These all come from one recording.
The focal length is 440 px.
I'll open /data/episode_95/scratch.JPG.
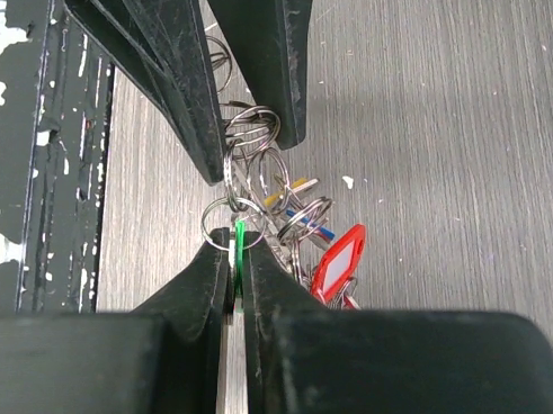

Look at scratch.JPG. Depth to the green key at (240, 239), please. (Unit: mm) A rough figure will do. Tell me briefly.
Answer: 126 mm, roughly.
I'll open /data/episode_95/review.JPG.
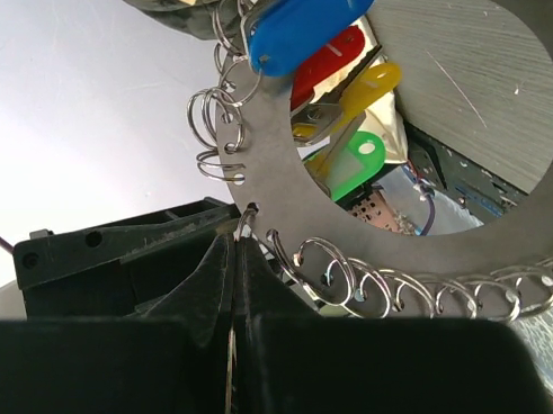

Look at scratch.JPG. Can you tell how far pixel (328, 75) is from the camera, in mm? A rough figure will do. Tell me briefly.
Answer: About 354 mm from the camera.
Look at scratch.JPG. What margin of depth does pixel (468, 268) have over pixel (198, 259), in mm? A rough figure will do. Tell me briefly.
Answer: Estimated 214 mm.
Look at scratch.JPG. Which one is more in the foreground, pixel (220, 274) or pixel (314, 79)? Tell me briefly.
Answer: Pixel (220, 274) is closer.
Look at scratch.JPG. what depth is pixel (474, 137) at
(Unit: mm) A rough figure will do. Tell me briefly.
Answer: It's about 342 mm away.
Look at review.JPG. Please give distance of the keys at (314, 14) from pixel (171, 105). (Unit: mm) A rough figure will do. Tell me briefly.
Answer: Straight line: 698 mm.
